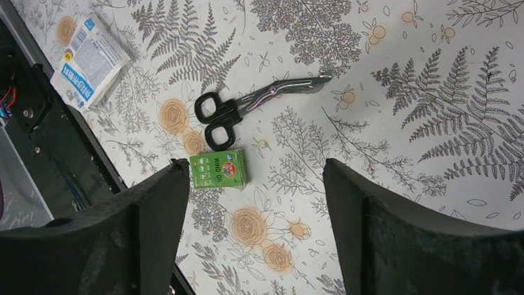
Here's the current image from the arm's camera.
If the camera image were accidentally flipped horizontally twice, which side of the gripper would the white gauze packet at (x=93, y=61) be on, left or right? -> Left.
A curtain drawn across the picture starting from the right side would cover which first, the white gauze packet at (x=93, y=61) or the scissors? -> The scissors.
